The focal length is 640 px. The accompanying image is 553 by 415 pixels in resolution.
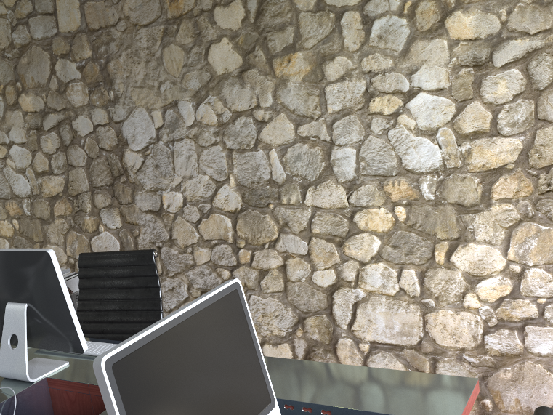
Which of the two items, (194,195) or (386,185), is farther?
(194,195)

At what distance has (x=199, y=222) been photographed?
3317 mm

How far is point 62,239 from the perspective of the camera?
383 centimetres

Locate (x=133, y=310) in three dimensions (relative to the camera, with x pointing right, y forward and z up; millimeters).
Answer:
(-656, 2929, -473)

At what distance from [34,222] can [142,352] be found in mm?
2966

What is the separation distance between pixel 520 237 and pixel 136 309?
5.47 feet

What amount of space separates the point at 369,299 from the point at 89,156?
1.77 m

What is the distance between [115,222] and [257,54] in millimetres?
1311

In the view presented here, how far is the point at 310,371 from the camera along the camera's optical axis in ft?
6.95

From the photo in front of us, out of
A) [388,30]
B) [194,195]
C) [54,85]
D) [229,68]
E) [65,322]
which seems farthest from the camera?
[54,85]

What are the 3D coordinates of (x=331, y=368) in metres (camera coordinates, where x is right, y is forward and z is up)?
(0.18, 2.12, -0.53)

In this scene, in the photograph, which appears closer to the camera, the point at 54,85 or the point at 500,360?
the point at 500,360

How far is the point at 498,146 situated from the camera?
2.54 meters

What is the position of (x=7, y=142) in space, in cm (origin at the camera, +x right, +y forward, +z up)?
(-166, 388, 40)

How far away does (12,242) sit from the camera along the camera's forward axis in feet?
13.4

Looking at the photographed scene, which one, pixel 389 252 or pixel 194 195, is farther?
pixel 194 195

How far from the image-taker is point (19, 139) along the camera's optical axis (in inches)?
151

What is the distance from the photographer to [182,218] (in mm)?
3360

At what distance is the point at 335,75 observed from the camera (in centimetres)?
279

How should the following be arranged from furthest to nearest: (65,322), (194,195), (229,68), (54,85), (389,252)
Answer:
(54,85) > (194,195) > (229,68) > (389,252) > (65,322)

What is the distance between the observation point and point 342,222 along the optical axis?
293cm

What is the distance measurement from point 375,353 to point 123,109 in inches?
70.1

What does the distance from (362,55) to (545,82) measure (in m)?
0.72
